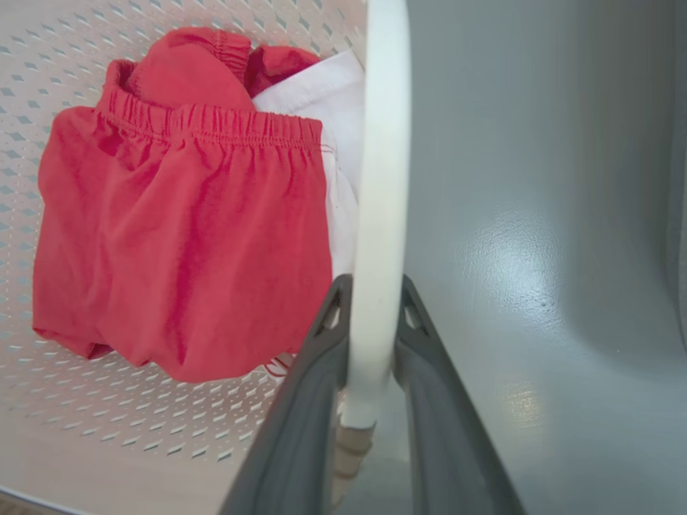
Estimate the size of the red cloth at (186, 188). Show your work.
Actual size ≈ 17.0 cm
Opposite edges: (177, 379), (194, 29)
Apparent size = √((194 - 177)² + (379 - 29)²) = 350 px
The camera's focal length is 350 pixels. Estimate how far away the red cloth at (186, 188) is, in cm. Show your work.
Depth = focal length × actual size / apparent size = 350 × 17.0 / 350 = 17.0 cm
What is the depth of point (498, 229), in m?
0.220
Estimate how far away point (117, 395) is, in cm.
18.0
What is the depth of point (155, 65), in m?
0.167
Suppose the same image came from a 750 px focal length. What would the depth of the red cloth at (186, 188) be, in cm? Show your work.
Depth = focal length × actual size / apparent size = 750 × 17.0 / 350 = 36.4 cm
